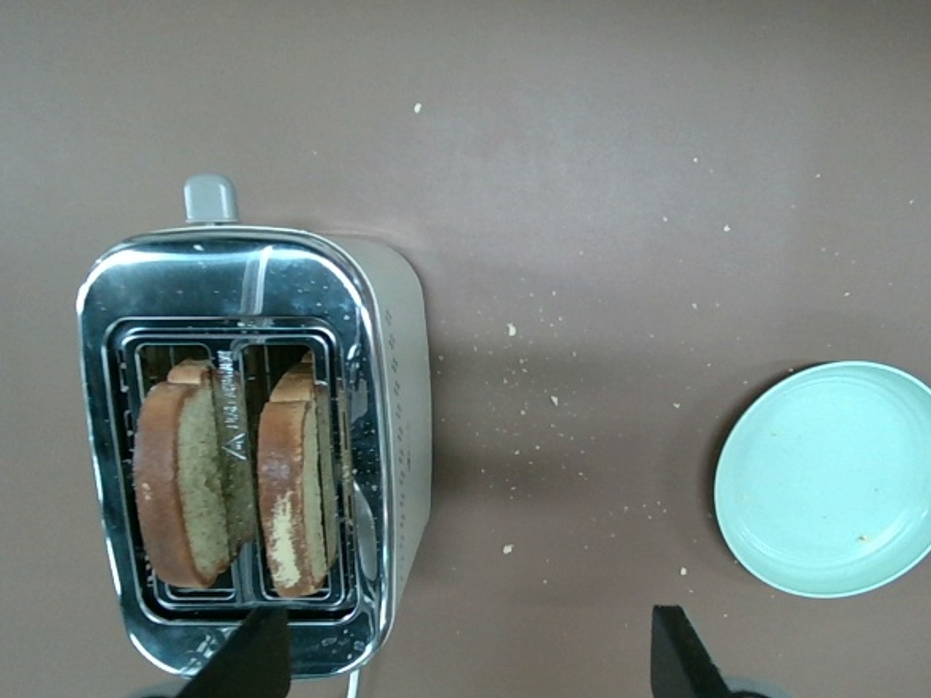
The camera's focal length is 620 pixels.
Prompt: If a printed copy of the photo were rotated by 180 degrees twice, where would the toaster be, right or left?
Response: left

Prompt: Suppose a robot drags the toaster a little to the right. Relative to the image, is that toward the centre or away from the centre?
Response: toward the centre

